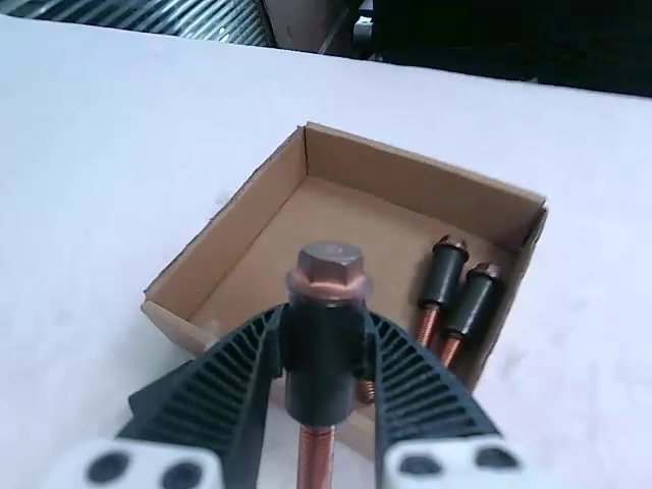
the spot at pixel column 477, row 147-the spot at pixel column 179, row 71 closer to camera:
The spot at pixel column 477, row 147.
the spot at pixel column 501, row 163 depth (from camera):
32.3 cm.
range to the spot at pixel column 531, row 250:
22.5 cm.
